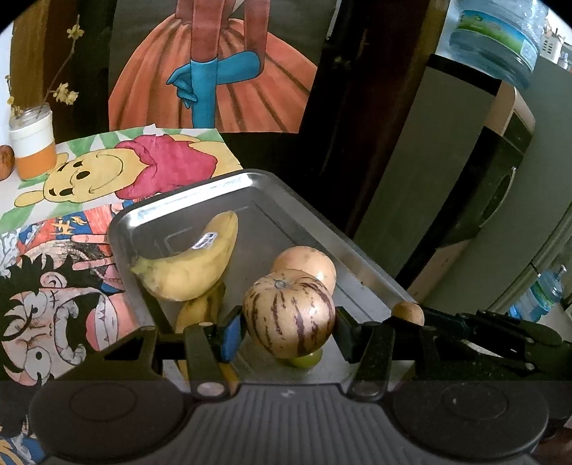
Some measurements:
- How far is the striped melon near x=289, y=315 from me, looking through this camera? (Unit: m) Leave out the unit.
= 0.117
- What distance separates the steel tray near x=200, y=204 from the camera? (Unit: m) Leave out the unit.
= 0.282
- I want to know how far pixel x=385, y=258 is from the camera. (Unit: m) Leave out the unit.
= 0.791
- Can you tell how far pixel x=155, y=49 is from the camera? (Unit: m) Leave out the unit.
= 0.448
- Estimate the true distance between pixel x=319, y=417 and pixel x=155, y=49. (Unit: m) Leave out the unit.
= 0.733
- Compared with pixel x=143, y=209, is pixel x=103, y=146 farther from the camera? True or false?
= true
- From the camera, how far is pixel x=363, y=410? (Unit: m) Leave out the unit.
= 0.052
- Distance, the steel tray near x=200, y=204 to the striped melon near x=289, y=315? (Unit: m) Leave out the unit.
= 0.207
